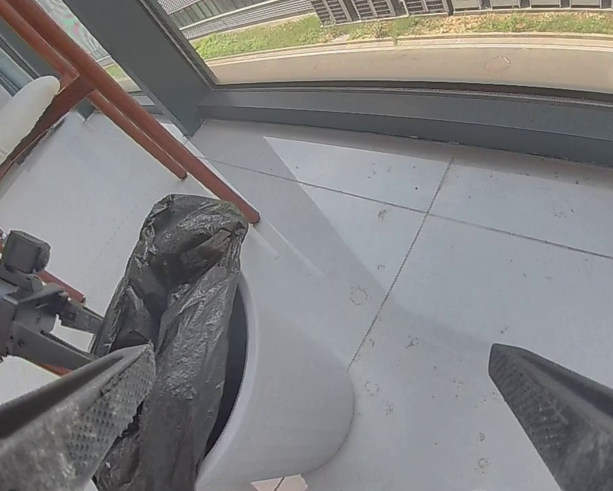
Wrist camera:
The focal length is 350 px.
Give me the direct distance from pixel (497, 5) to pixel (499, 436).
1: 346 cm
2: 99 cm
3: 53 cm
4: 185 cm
3: 53 cm
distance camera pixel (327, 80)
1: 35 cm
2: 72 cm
2: 72 cm
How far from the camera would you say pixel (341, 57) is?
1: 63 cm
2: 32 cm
1: 63 cm
